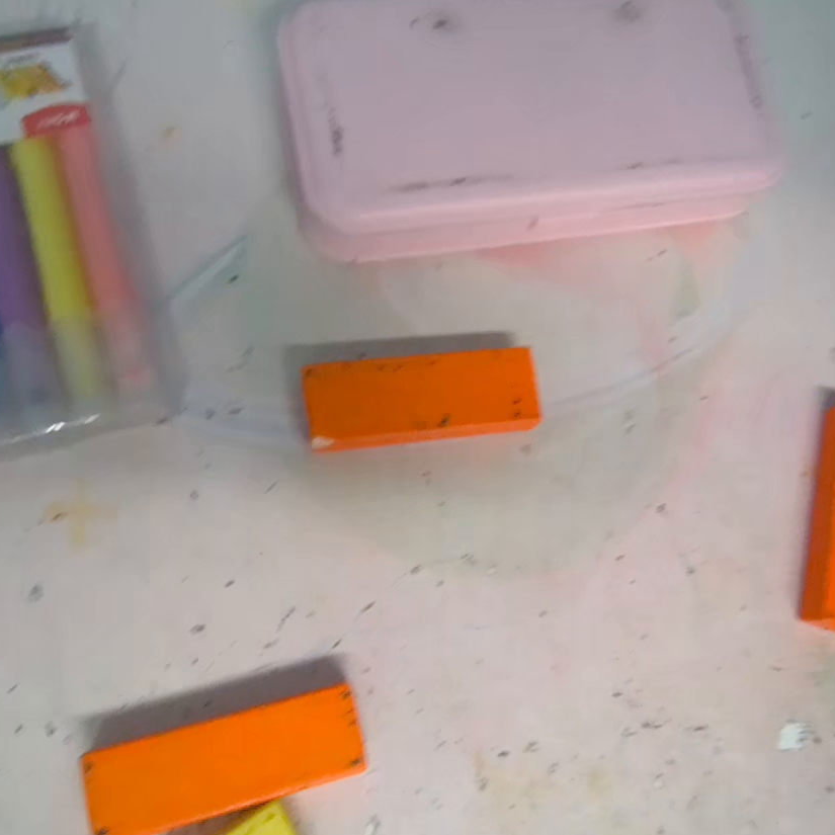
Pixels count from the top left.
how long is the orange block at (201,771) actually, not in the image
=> 8.8 centimeters
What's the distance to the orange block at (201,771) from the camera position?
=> 22.4 centimeters
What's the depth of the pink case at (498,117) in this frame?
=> 25.1 centimeters
